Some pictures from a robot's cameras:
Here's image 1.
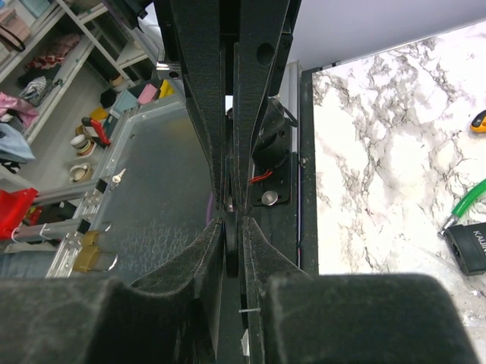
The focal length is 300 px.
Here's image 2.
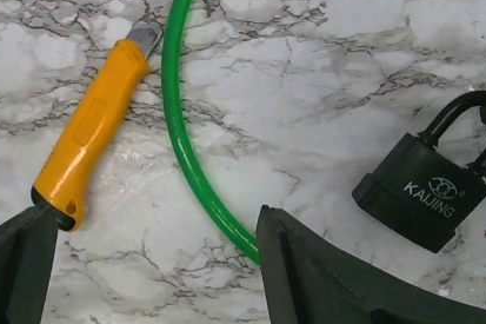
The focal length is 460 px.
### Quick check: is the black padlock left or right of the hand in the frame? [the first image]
right

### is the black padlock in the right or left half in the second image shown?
right

